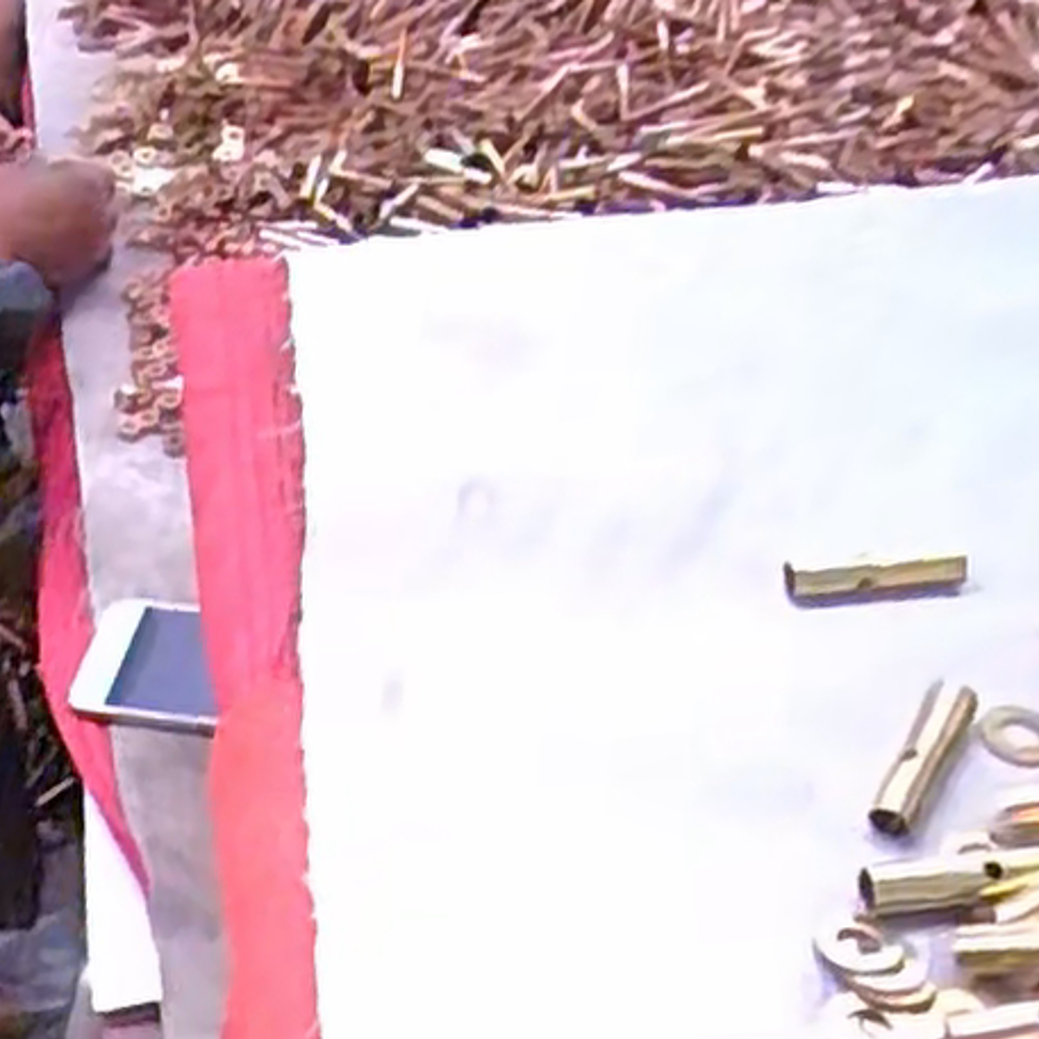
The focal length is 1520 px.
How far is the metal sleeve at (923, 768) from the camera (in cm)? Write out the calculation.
Opposite edges: (962, 685), (885, 836)
True size ≈ 3.7 cm
Size in the image = √((962 - 885)² + (836 - 685)²) = 169 px
Distance = focal length · true size / size in the image = 1520 · 3.7 / 169 = 33.3 cm
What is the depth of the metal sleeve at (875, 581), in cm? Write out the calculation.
Opposite edges: (783, 586), (968, 576)
True size ≈ 4.6 cm
Size in the image = √((968 - 783)² + (586 - 576)²) = 185 px
Distance = focal length · true size / size in the image = 1520 · 4.6 / 185 = 37.8 cm
